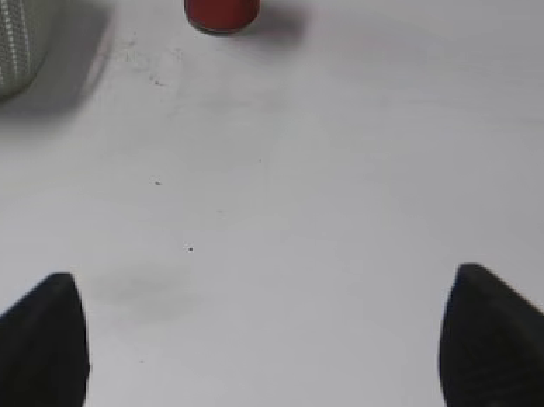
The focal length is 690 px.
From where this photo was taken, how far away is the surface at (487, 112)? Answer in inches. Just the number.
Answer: 18
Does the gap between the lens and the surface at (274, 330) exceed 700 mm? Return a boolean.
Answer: False
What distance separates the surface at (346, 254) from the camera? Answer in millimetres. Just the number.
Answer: 377
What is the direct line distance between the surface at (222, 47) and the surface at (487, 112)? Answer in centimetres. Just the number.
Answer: 18
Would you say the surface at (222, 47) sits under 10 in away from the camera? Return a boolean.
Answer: False
